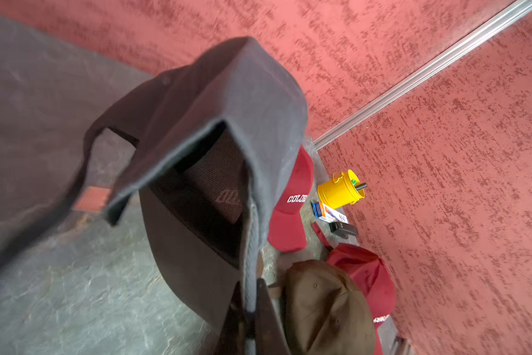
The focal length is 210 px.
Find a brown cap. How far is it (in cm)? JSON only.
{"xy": [328, 316], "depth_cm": 34.2}
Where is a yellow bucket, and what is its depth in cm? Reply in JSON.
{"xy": [338, 193], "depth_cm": 66.1}
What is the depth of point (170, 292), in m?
0.266
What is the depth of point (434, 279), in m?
0.653
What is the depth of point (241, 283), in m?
0.074
